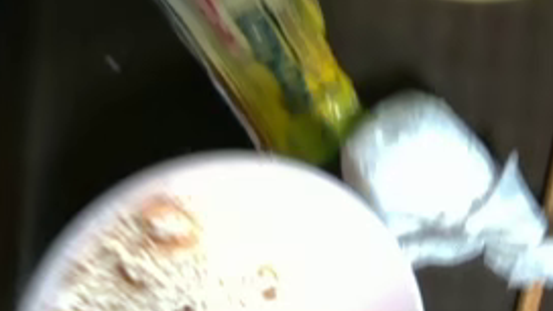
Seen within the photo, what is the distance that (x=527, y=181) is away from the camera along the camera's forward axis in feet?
0.87

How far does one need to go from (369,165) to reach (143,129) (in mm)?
77

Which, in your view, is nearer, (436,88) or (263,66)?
(263,66)

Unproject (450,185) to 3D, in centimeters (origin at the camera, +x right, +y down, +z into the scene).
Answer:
(6.0, 1.1, 22.9)

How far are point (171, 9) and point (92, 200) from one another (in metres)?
0.07

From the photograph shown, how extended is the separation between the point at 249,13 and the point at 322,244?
0.08 m

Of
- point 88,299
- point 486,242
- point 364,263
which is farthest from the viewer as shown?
point 486,242

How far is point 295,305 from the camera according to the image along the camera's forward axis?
0.756 ft

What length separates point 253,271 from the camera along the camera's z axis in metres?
0.23

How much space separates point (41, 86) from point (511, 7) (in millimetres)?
180

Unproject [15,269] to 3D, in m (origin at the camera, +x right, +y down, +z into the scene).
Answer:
(-0.083, 0.036, 0.207)

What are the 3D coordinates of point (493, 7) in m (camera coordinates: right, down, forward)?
(0.085, -0.058, 0.262)

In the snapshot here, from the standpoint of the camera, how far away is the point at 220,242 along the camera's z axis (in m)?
0.22

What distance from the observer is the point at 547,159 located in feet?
0.88

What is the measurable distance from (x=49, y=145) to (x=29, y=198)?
1.8 centimetres

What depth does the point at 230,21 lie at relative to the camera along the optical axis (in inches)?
9.11

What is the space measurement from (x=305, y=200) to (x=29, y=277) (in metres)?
0.09

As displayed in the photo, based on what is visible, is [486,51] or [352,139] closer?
[352,139]

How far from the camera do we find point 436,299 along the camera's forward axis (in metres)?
0.25

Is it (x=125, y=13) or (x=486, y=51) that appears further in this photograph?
(x=486, y=51)

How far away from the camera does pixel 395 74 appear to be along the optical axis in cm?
24.9

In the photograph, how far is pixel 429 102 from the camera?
22.3 cm

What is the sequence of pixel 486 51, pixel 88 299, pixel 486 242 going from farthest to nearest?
pixel 486 51
pixel 486 242
pixel 88 299
